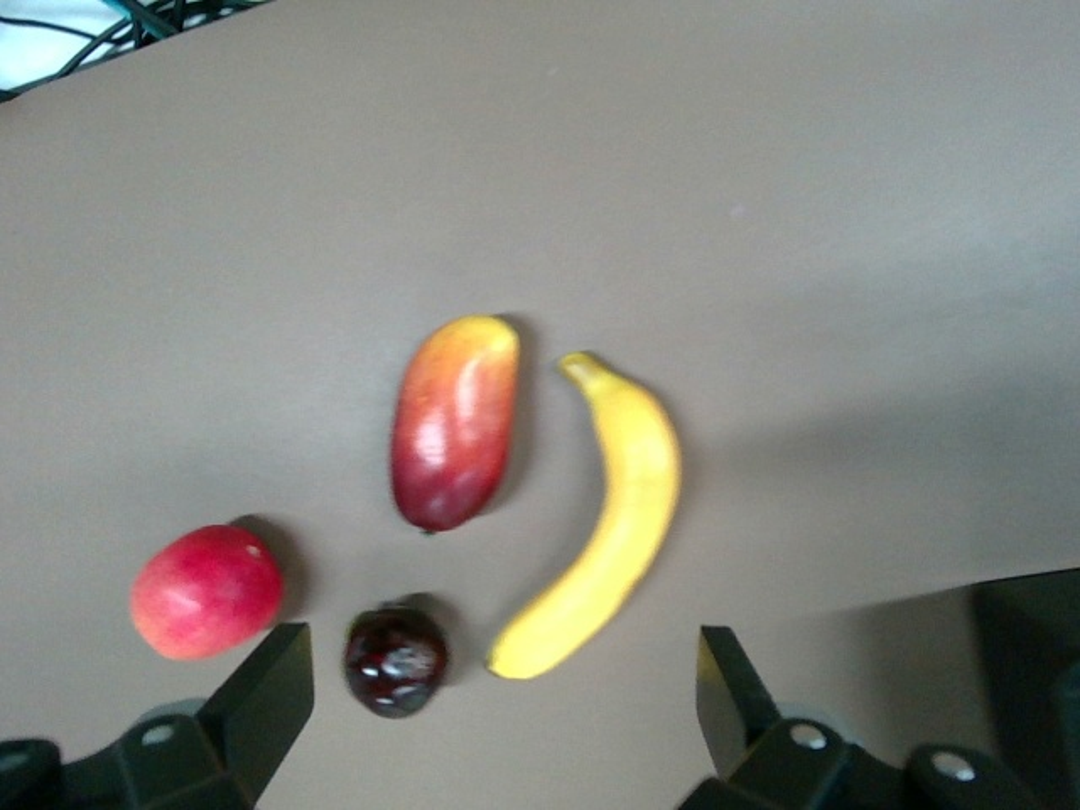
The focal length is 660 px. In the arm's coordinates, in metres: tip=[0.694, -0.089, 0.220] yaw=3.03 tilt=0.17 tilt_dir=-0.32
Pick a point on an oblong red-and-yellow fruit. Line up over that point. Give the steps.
Oblong red-and-yellow fruit: pixel (454, 424)
Where the gripper would land: (592, 497)
Gap right in the picture ≈ -0.065 m
Gap up in the picture ≈ 0.048 m
Picture right, in the arm's axes = (cos(yaw), sin(yaw)) = (cos(3.03), sin(3.03)) = (-0.994, 0.111)
Picture up, in the arm's axes = (-sin(yaw), cos(yaw)) = (-0.111, -0.994)
Move = gap right · picture right + gap up · picture up = -0.065 · (-0.994, 0.111) + 0.048 · (-0.111, -0.994) = (0.059, -0.055) m
Target = tip + move = (0.694, -0.089) + (0.059, -0.055) = (0.753, -0.144) m
Length of the move = √(0.059² + (-0.055)²) = 0.081 m
Lined up before moving (within 0.02 m)? 0.081 ≥ 0.02, so no
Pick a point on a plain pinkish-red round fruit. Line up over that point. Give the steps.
Plain pinkish-red round fruit: pixel (206, 591)
Where the gripper would land: (592, 497)
Gap right in the picture ≈ -0.212 m
Gap up in the picture ≈ -0.046 m
Picture right, in the arm's axes = (cos(yaw), sin(yaw)) = (cos(3.03), sin(3.03)) = (-0.994, 0.111)
Picture up, in the arm's axes = (-sin(yaw), cos(yaw)) = (-0.111, -0.994)
Move = gap right · picture right + gap up · picture up = -0.212 · (-0.994, 0.111) + (-0.046) · (-0.111, -0.994) = (0.216, 0.022) m
Target = tip + move = (0.694, -0.089) + (0.216, 0.022) = (0.910, -0.067) m
Length of the move = √(0.216² + 0.022²) = 0.217 m
Lined up before moving (within 0.02 m)? 0.217 ≥ 0.02, so no
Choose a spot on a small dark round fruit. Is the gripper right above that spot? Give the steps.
Small dark round fruit: pixel (399, 662)
Where the gripper would land: (592, 497)
Gap right in the picture ≈ -0.104 m
Gap up in the picture ≈ -0.085 m
Picture right, in the arm's axes = (cos(yaw), sin(yaw)) = (cos(3.03), sin(3.03)) = (-0.994, 0.111)
Picture up, in the arm's axes = (-sin(yaw), cos(yaw)) = (-0.111, -0.994)
Move = gap right · picture right + gap up · picture up = -0.104 · (-0.994, 0.111) + (-0.085) · (-0.111, -0.994) = (0.113, 0.073) m
Target = tip + move = (0.694, -0.089) + (0.113, 0.073) = (0.807, -0.016) m
Length of the move = √(0.113² + 0.073²) = 0.135 m
Lined up (within 0.02 m)? 0.135 ≥ 0.02, so no
